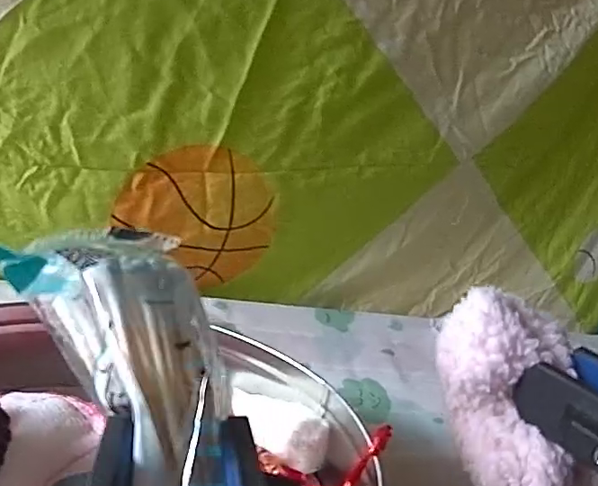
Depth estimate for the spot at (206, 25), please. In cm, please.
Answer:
42.0 cm.
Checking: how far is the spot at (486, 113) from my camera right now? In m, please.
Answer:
0.493 m.
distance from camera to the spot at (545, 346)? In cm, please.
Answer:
15.5 cm.
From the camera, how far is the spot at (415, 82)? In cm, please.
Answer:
47.0 cm.
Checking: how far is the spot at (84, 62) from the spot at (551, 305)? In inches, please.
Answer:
21.4 in.
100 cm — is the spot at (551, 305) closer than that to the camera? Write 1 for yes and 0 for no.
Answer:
1
